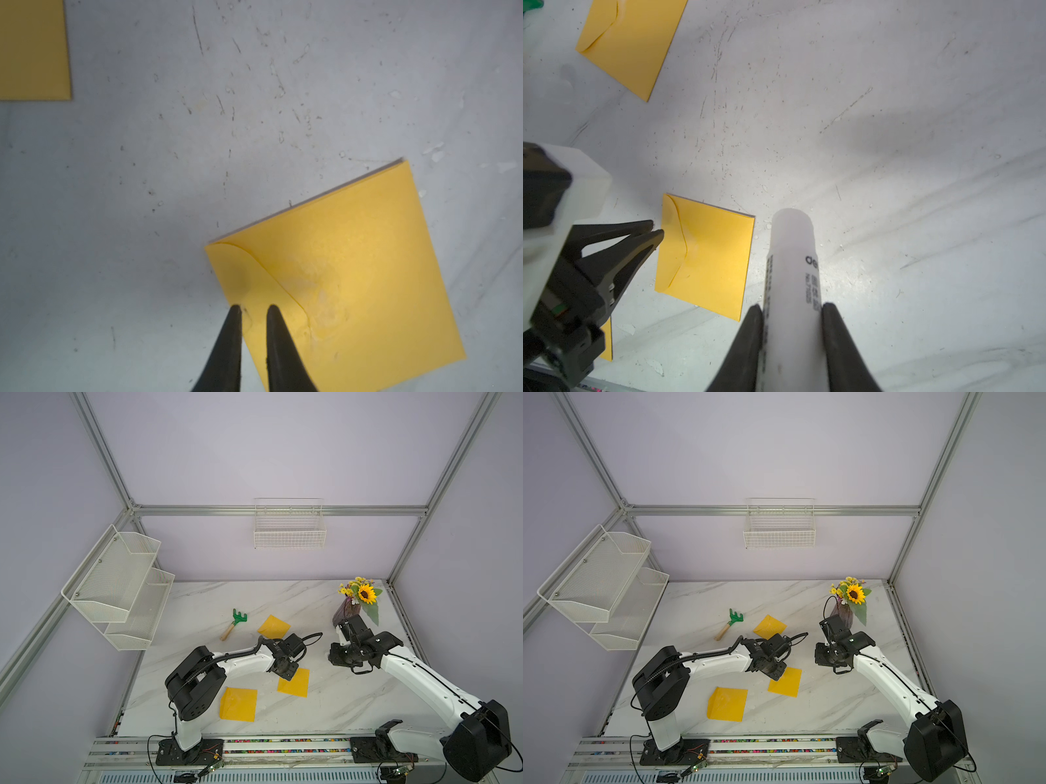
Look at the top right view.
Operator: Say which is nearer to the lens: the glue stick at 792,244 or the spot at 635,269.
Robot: the glue stick at 792,244
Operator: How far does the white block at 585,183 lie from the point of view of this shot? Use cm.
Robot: 11.6 centimetres
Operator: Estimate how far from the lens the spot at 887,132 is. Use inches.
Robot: 7.2 inches
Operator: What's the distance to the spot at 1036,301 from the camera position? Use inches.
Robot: 6.6 inches
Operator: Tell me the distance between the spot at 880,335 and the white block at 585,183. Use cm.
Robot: 24.7 centimetres
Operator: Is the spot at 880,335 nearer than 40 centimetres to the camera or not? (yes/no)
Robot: yes
